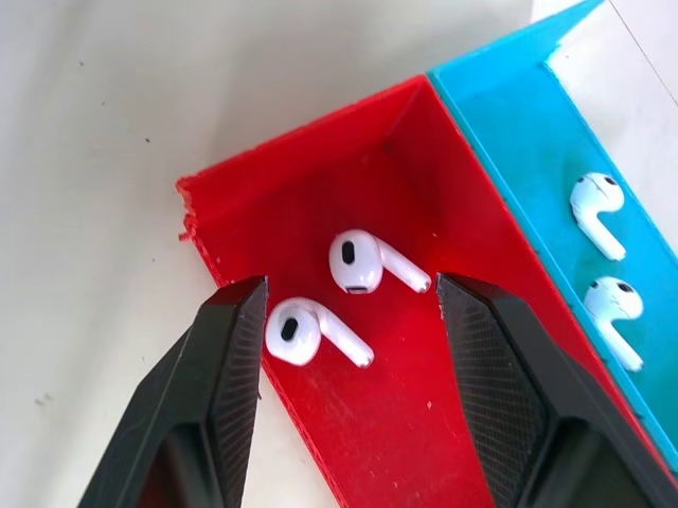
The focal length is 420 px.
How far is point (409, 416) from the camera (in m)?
0.132
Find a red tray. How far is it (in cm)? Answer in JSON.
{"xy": [382, 450], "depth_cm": 12.8}
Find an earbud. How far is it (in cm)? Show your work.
Location: (596, 193)
Endpoints: (595, 172), (598, 248)
Span in the image = √((598 - 595)² + (248 - 172)²) = 76 px
Real span ≈ 2.9 cm
Distance from the camera = focal length × real span / span in the image = 420 × 2.9 / 76 = 16.0 cm
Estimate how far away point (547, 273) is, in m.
0.108
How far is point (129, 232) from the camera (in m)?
0.130
